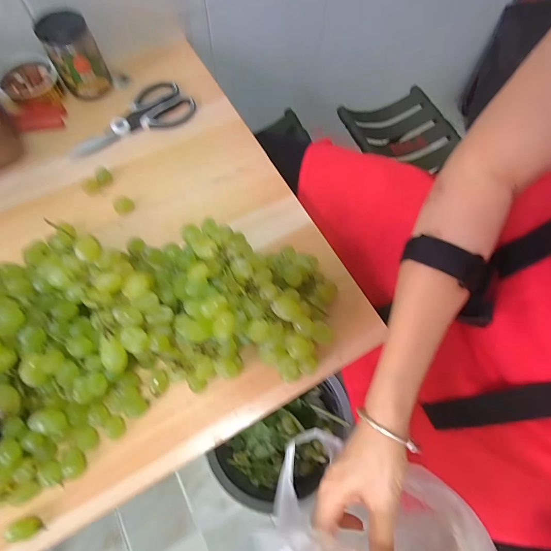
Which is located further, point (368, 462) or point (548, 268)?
point (548, 268)

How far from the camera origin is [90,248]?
0.317 metres

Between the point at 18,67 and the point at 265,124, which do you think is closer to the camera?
the point at 18,67

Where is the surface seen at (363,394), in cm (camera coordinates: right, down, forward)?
(14.1, 19.1, 51.7)

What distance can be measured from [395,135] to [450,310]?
27.48 inches

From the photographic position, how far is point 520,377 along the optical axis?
31.3 centimetres

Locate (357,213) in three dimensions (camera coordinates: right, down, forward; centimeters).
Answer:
(11.1, -8.4, 43.7)

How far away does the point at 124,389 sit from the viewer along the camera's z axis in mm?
325

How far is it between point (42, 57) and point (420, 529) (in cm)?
73.5

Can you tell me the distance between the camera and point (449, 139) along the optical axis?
77.9 centimetres

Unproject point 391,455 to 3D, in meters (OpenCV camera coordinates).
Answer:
(0.088, 0.136, 0.245)

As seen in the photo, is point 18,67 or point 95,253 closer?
point 95,253

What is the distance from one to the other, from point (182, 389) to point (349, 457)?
18.3cm

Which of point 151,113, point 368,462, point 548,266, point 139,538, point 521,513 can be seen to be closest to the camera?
point 368,462

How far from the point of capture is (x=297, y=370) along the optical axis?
32.9 centimetres

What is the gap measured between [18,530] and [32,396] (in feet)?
0.369

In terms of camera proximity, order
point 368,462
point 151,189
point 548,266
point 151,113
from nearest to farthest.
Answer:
1. point 368,462
2. point 548,266
3. point 151,189
4. point 151,113

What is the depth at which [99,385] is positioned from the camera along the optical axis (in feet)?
0.999

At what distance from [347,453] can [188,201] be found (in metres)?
0.354

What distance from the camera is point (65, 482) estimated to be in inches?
11.93

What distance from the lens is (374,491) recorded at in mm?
242

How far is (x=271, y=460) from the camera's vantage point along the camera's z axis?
0.598 meters

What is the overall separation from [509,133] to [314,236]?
242 mm
